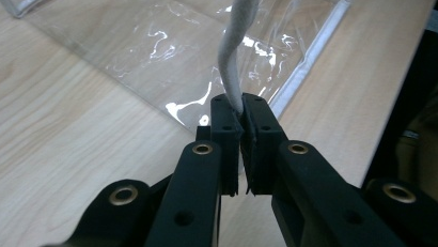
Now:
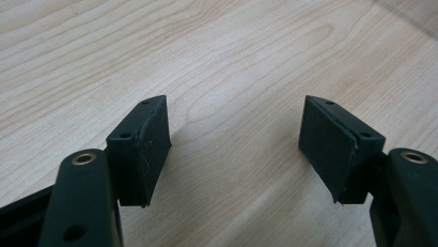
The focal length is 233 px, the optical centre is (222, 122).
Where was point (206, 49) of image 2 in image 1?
[69, 151]
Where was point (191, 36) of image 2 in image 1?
[55, 141]
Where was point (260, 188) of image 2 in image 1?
out of view
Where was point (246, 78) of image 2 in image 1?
[104, 172]
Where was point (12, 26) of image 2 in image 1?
out of view
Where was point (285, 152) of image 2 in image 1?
hidden
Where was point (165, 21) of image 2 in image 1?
[30, 131]
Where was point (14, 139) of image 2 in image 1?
out of view
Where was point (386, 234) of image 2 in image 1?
on the gripper
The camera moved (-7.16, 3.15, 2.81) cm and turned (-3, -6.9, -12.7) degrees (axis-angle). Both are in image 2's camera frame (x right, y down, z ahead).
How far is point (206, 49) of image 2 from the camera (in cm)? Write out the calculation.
In image 1: (69, 151)
Lens distortion: small
With the camera's turn undone = (69, 151) rotated by (3, 6.9, 12.7) degrees = (105, 108)
Shift in x = 105 - 206 = -101 px
Pixels from centre = 105 - 222 = -117 px
Depth = (focal length * move right - pixels from centre * move ahead) / shift = (233 * (-7.16) - (-117) * 2.81) / (-101) = (-1668.28 - (-328.77)) / (-101) = -1339.51 / (-101) = 13.3 cm
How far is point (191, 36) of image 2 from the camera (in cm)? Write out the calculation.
In image 1: (55, 141)
Lens distortion: small
With the camera's turn undone = (55, 141) rotated by (3, 6.9, 12.7) degrees = (95, 96)
Shift in x = 95 - 191 = -96 px
Pixels from centre = 95 - 222 = -127 px
Depth = (focal length * move right - pixels from centre * move ahead) / shift = (233 * (-7.16) - (-127) * 2.81) / (-96) = (-1668.28 - (-356.87)) / (-96) = -1311.41 / (-96) = 13.7 cm
